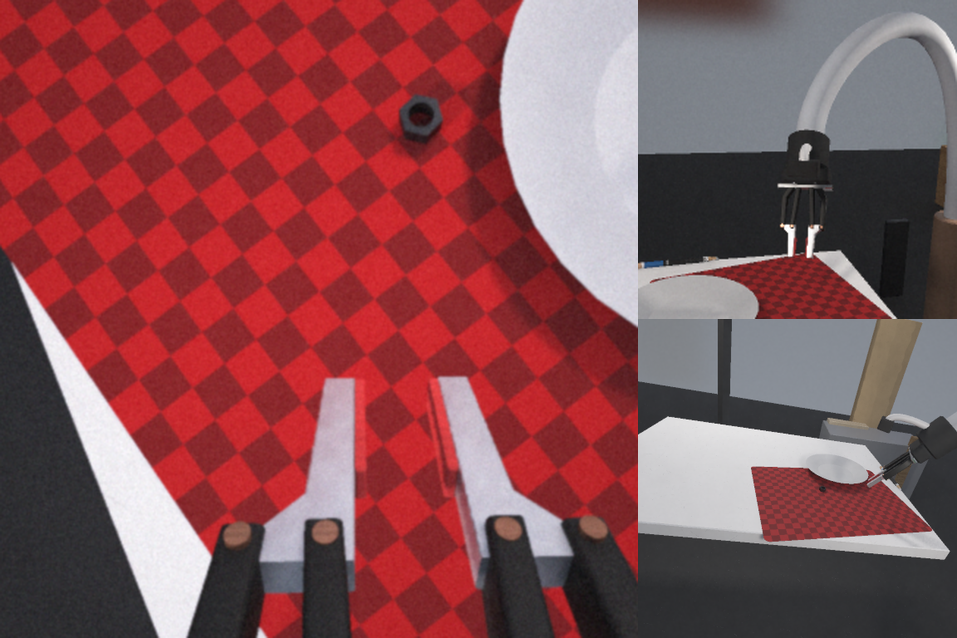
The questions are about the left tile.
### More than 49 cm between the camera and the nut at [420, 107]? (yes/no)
No.

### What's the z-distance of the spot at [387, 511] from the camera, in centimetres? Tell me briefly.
From the viewpoint of this photo, the spot at [387, 511] is 19.1 cm away.

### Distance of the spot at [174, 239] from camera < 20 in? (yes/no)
Yes.

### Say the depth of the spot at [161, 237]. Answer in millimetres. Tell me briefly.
The camera is separated from the spot at [161, 237] by 213 mm.

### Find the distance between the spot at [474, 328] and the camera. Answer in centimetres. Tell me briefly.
Looking through the camera, the spot at [474, 328] is about 19.1 cm away.

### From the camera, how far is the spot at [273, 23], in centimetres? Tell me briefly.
The spot at [273, 23] lies at roughly 21.3 cm from the camera.

